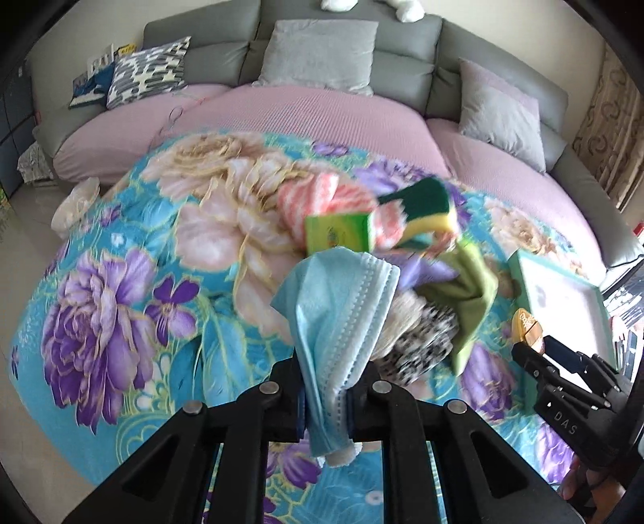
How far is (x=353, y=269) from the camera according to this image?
0.093 meters

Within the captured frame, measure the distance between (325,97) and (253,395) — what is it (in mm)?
735

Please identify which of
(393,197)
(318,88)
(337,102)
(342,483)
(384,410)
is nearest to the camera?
(384,410)

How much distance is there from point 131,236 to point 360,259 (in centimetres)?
29.4

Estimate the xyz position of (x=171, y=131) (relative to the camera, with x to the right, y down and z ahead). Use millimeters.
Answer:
(-379, -369, 460)

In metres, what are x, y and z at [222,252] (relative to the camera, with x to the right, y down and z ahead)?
(-0.104, -0.026, 0.246)

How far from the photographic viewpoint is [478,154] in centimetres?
53.2

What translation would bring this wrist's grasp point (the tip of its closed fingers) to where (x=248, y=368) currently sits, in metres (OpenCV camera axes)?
(-0.059, 0.040, 0.058)

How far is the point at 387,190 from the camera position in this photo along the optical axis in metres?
0.340

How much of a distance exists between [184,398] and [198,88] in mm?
1091

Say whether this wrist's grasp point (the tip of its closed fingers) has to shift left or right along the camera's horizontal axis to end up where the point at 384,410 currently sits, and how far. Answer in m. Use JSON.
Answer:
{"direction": "right", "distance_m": 0.020}

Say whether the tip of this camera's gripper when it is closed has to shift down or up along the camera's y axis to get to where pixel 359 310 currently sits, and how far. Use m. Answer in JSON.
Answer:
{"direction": "up", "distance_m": 0.023}

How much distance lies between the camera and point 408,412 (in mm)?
61

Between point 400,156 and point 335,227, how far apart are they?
0.319 metres

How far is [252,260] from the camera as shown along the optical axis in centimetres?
24.8

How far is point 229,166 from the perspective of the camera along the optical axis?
1.065 feet

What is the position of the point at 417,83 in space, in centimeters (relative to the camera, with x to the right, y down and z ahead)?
(37.6, -75.0, 68.4)

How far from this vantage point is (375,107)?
57.8 cm

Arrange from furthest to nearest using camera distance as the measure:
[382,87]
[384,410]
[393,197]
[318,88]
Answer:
[382,87], [318,88], [393,197], [384,410]

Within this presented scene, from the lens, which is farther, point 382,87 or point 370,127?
point 382,87

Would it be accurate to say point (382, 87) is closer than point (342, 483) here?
No

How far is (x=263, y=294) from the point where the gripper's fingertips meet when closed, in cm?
11.5

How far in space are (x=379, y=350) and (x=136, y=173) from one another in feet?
1.444

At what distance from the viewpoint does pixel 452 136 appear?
2.004 ft

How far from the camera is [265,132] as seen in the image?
40.9cm

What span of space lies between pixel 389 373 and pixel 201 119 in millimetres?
655

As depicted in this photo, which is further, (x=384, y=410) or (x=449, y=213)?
(x=449, y=213)
